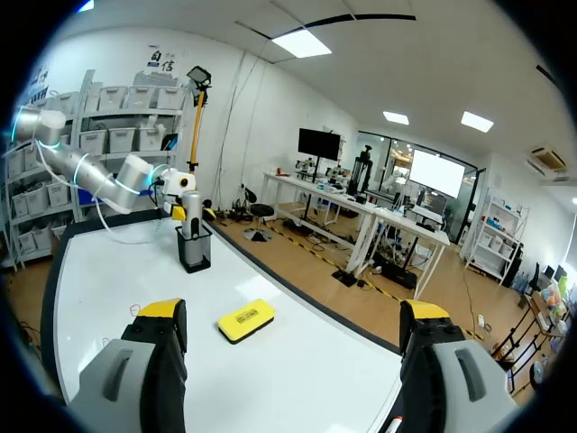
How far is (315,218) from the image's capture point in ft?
11.21

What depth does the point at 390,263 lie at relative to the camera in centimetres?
220.3

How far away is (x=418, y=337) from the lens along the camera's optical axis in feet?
0.18

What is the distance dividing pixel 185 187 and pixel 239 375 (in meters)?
0.44

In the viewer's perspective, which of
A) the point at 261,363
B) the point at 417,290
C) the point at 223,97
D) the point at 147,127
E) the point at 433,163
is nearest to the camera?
the point at 261,363

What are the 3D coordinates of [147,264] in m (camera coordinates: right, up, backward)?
(-0.384, -0.115, -0.382)

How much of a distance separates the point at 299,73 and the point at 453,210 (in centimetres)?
543.1

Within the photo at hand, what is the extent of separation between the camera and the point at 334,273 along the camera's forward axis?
190.3cm

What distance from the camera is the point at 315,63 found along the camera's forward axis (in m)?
2.31

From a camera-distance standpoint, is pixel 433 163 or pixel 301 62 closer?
pixel 433 163

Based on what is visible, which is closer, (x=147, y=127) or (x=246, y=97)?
(x=147, y=127)

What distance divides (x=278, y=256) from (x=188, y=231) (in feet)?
5.61

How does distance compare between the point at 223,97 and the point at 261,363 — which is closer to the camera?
the point at 261,363

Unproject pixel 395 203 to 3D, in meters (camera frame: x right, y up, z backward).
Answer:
(1.527, 0.262, -2.553)

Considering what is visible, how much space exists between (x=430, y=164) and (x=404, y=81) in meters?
1.66

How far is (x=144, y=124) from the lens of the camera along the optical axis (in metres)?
1.19

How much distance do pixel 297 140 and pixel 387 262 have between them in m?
2.78

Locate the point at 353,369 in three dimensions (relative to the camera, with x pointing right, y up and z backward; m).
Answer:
(0.107, -0.263, -0.248)

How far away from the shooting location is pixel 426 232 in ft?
4.59

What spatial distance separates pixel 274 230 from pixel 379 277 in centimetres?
153.4

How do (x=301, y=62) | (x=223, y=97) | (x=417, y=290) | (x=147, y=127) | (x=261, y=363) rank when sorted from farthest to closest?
(x=301, y=62)
(x=223, y=97)
(x=417, y=290)
(x=147, y=127)
(x=261, y=363)

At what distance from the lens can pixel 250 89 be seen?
2419 mm

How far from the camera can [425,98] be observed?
218.7cm
